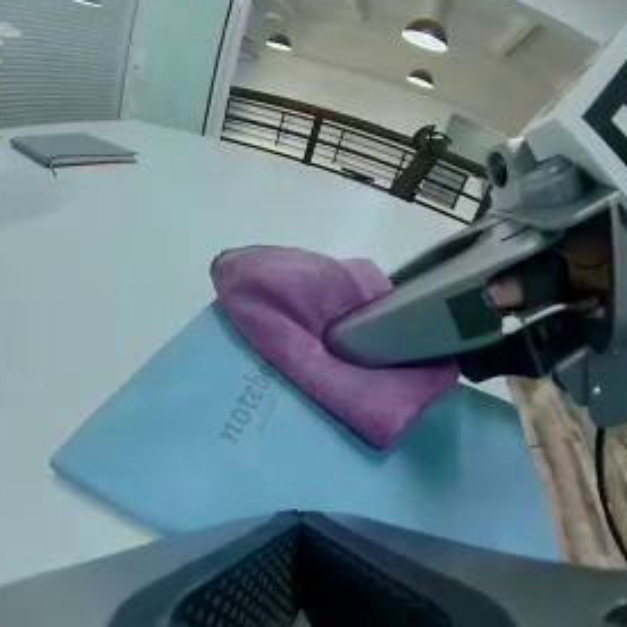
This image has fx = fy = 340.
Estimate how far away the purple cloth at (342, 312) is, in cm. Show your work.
Real size ≈ 7.3 cm
Edges: (281, 374), (382, 273)
Size in the image = √((382 − 281)² + (374 − 273)²) = 143 px
Depth = focal length × real size / size in the image = 340 × 7.3 / 143 = 17.4 cm
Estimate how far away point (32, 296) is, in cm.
18.1
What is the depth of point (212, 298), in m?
0.229
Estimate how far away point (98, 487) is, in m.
0.104
